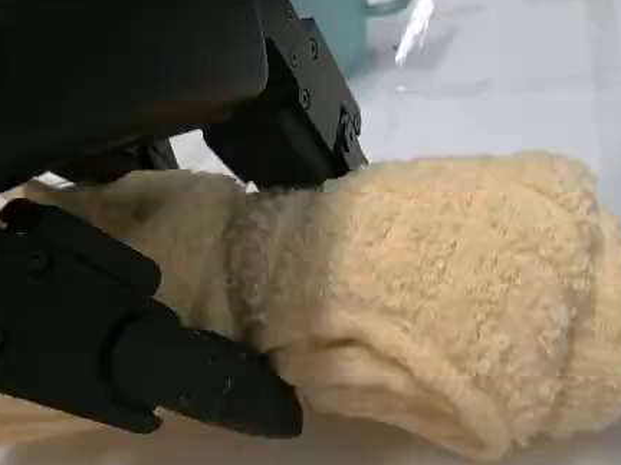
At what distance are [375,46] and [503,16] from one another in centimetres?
6.8

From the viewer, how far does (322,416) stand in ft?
0.49

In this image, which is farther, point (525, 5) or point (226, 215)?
point (525, 5)

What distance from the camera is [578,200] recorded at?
111mm

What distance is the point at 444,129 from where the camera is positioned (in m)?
0.24

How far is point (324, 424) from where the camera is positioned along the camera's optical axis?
147 mm

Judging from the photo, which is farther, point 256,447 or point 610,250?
point 256,447

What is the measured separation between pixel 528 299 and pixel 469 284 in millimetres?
10

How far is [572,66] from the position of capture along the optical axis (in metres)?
0.25

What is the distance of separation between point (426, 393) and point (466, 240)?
29mm

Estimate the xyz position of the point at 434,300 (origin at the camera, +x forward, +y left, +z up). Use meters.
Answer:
(0.104, -0.022, -0.012)

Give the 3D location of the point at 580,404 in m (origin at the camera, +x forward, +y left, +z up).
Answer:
(0.110, -0.051, -0.033)

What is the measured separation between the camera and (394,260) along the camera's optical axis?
10.7 centimetres

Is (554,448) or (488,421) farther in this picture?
(554,448)

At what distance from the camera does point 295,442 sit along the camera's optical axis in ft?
0.47

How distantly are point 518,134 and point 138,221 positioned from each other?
0.516 feet

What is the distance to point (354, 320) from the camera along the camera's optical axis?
0.349ft

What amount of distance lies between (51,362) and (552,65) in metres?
0.24

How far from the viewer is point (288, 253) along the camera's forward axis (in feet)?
0.38

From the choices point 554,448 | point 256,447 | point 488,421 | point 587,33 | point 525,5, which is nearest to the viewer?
point 488,421

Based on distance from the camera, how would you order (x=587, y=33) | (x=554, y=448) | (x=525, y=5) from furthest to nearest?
(x=525, y=5), (x=587, y=33), (x=554, y=448)

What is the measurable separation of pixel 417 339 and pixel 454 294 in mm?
10

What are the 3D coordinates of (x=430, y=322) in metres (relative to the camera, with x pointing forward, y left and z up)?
(0.103, -0.021, -0.016)
